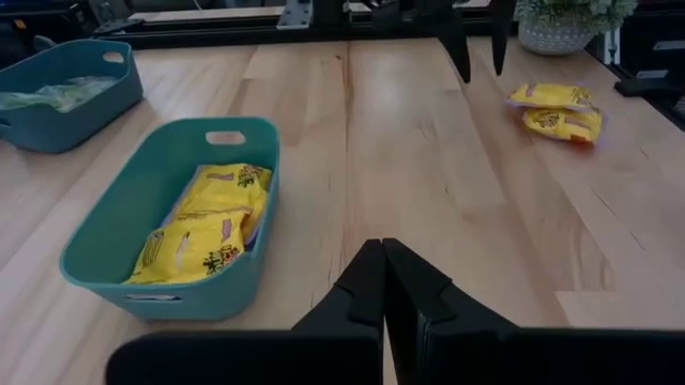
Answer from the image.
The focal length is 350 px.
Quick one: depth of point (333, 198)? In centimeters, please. 29.6
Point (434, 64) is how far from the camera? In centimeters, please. 46.3
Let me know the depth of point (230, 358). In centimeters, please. 3.6
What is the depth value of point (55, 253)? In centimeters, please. 26.5
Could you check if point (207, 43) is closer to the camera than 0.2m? Nope.
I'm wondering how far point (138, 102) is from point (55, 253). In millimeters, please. 231
